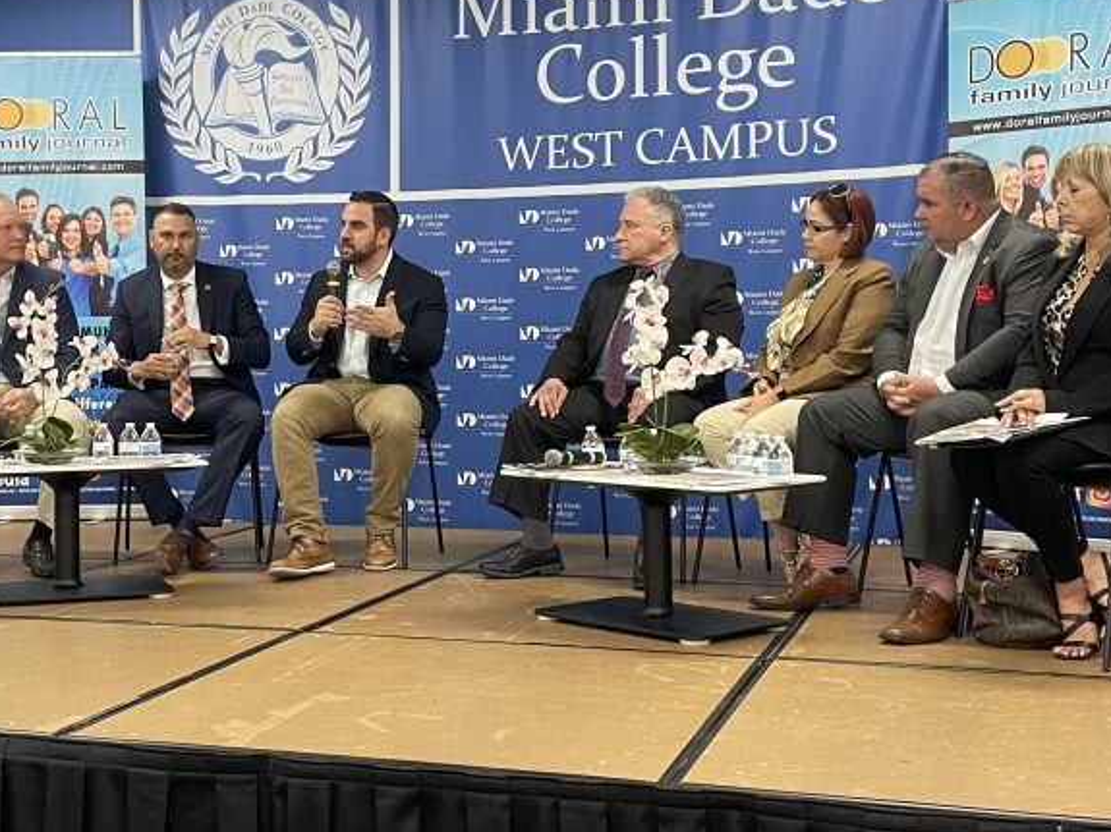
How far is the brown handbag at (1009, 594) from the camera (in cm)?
364.6
